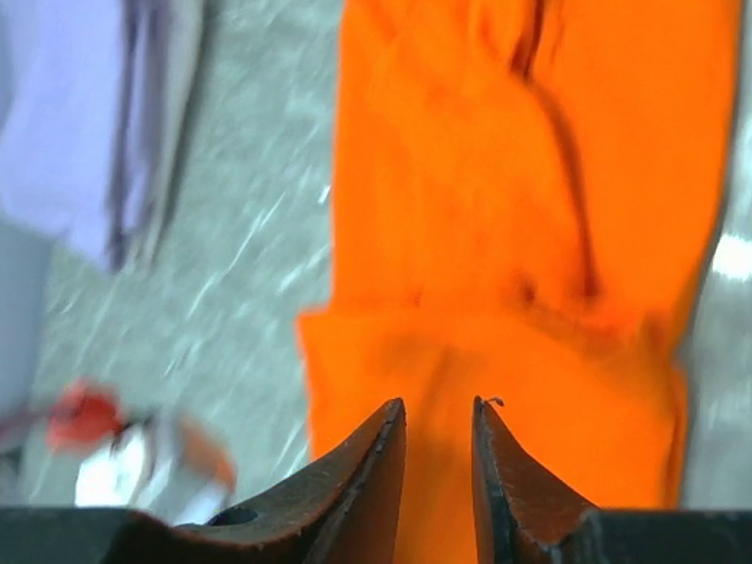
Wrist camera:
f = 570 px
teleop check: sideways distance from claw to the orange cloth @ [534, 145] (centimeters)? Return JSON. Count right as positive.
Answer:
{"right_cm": 4}
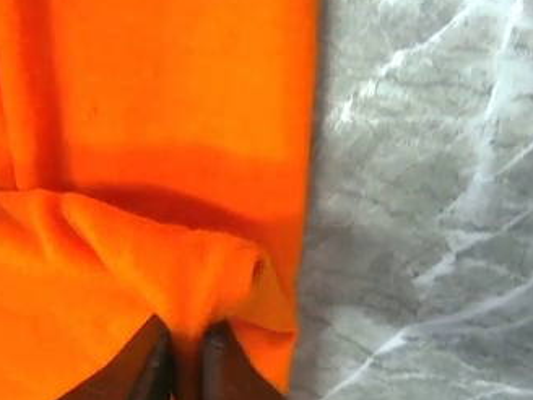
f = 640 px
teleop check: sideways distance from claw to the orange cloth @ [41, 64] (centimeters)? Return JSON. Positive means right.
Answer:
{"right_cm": -4}
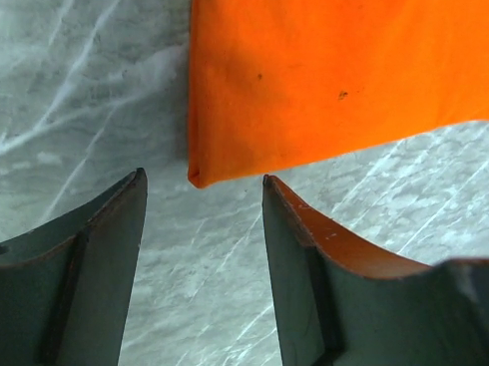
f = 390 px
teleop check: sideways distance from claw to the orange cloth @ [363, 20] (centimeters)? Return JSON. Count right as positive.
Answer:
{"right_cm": 7}
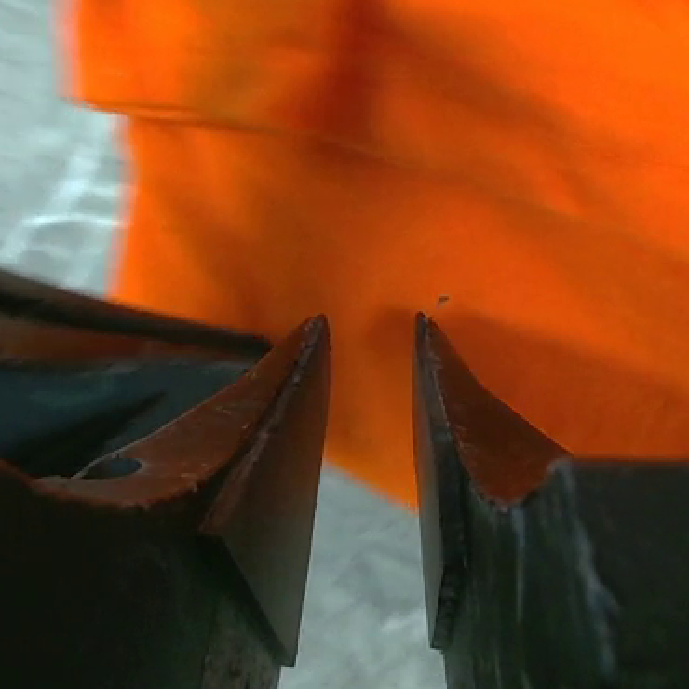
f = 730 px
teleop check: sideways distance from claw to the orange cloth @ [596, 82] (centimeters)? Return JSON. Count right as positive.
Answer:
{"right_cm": 4}
